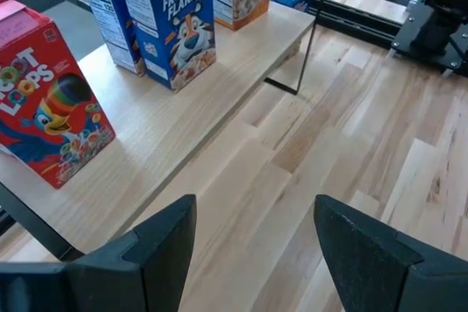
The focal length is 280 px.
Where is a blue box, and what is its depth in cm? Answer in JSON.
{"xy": [172, 22], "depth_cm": 25.1}
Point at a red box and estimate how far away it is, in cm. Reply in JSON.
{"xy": [25, 104], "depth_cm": 18.7}
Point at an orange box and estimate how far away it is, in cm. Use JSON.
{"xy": [234, 18], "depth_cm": 35.6}
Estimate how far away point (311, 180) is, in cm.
41.8
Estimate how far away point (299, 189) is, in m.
0.41
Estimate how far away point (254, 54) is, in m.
0.35
